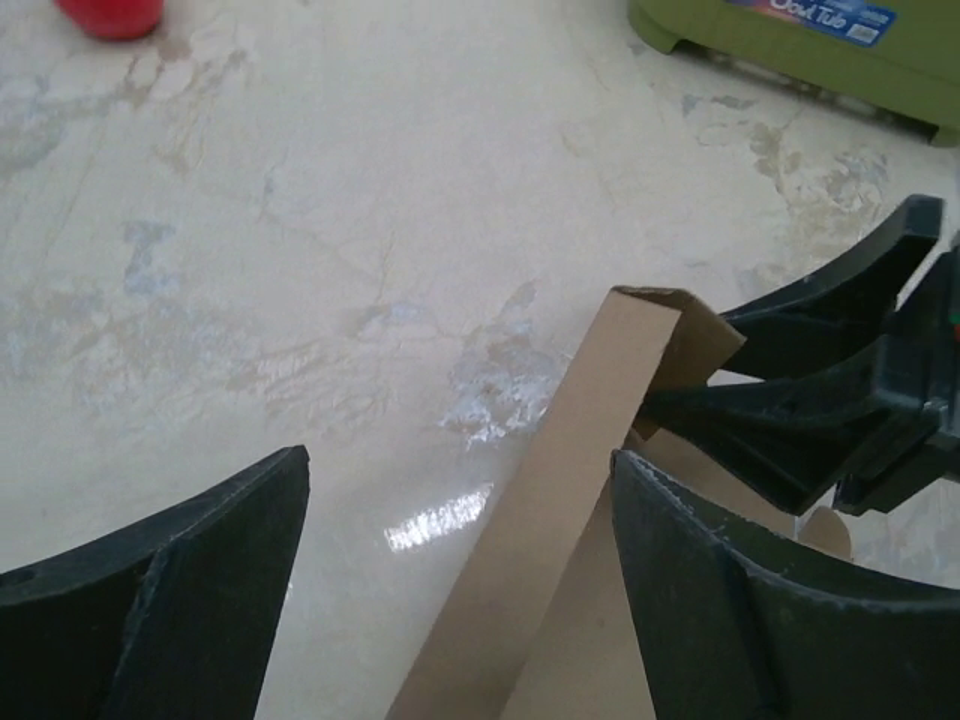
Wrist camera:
Operator: What's the camera depth reading for the thin cardboard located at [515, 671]?
A: 0.171 m B: 0.242 m C: 0.121 m D: 0.342 m
Robot: A: 0.171 m
Operator: Left or right of the claw is the thin cardboard?
A: right B: left
Robot: A: right
